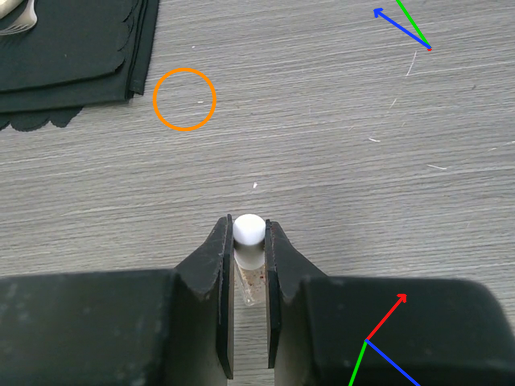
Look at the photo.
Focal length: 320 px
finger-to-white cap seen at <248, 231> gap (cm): 1.4
